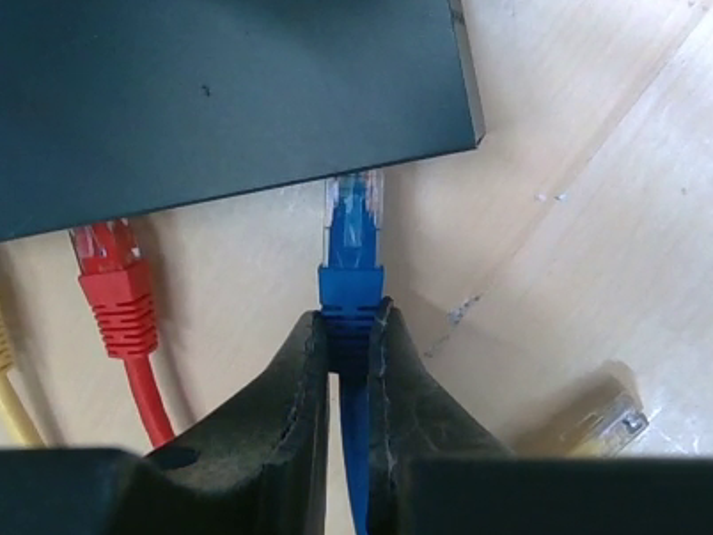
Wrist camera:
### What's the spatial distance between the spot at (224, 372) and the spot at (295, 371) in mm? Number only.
77

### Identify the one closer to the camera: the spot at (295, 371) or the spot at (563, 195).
spot at (295, 371)

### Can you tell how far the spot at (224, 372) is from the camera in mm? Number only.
181

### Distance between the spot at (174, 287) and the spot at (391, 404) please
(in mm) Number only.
98

